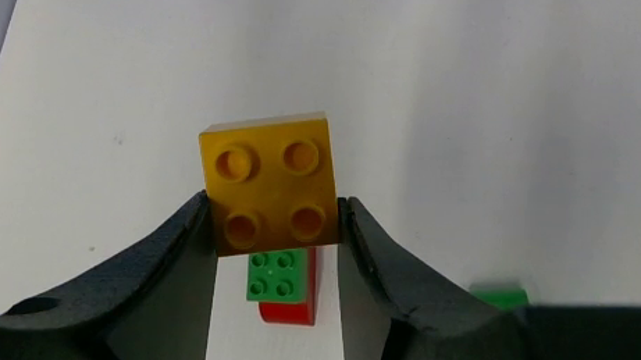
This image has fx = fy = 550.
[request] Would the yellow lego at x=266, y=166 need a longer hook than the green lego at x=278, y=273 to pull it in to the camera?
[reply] no
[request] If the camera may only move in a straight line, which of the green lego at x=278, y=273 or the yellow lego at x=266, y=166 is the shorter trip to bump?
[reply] the yellow lego
